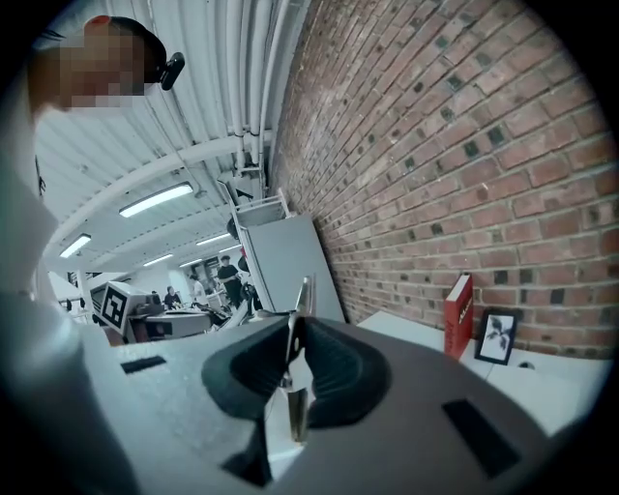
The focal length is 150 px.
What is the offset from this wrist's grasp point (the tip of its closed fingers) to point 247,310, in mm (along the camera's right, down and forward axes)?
(-498, 509, 1138)

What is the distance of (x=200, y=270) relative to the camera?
3.39 m

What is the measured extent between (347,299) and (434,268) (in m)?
0.79

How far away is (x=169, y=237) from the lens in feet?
9.67

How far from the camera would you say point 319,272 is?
1.11 meters

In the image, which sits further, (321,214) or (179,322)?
(321,214)

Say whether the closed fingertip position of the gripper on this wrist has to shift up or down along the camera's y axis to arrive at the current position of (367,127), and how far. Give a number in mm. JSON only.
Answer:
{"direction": "up", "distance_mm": 560}

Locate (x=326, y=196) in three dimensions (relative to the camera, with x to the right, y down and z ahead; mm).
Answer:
(166, -365, 963)

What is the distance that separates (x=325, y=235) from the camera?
116.6cm

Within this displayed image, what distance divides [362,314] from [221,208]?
3463 mm

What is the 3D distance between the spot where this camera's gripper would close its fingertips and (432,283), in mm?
604

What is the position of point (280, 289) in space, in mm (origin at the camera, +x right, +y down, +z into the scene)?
(-157, 283, 1012)

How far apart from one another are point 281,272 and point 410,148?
97.2 cm

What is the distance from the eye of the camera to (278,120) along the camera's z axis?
4.001 ft

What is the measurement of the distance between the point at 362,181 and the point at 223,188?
235.8 cm

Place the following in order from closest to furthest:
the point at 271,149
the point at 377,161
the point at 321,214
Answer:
the point at 377,161, the point at 321,214, the point at 271,149

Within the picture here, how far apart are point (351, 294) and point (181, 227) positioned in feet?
12.43

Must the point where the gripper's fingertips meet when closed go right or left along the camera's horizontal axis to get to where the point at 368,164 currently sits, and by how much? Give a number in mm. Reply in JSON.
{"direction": "right", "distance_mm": 297}

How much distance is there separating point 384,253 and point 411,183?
340 millimetres

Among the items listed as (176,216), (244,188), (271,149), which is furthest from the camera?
(176,216)

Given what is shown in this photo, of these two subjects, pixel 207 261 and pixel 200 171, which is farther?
pixel 207 261

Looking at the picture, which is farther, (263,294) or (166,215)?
(166,215)

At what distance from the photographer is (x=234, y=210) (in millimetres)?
1490

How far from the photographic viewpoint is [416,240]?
46.7 centimetres

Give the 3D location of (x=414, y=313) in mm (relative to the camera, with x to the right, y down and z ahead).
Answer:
(514, 293, 543)

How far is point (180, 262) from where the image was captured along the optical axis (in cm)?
314.4

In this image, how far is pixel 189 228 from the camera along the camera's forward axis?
310.6 centimetres
